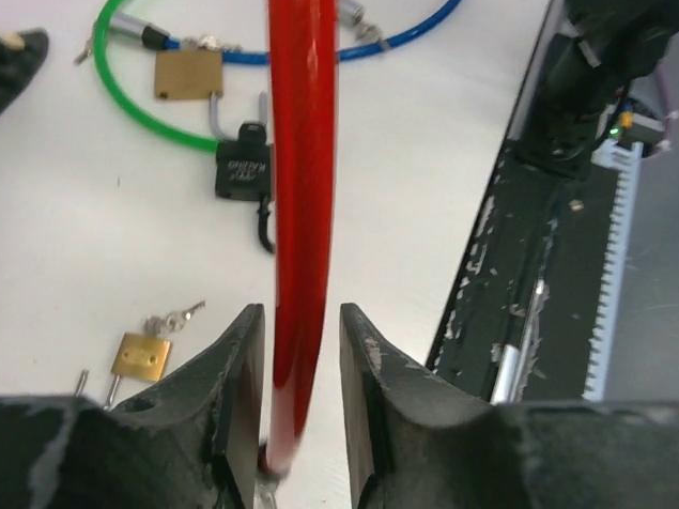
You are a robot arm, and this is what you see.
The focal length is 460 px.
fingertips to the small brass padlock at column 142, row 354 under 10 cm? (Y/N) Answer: N
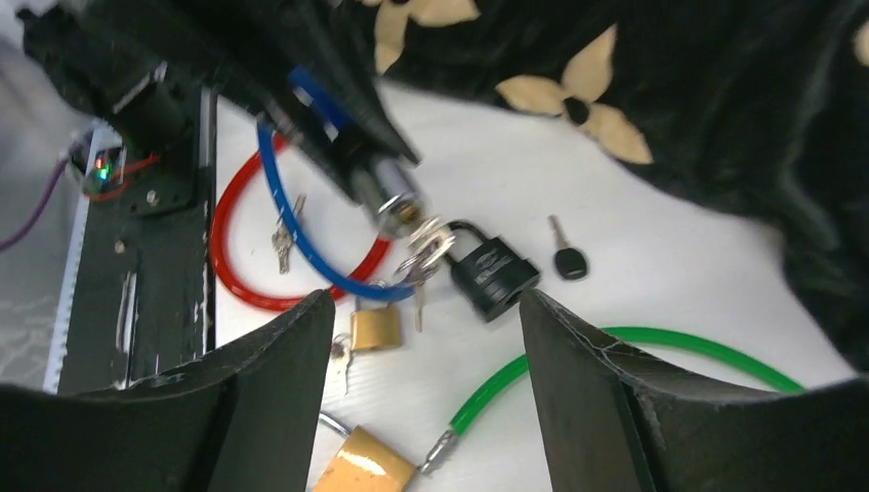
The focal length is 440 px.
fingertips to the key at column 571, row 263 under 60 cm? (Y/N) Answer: Y
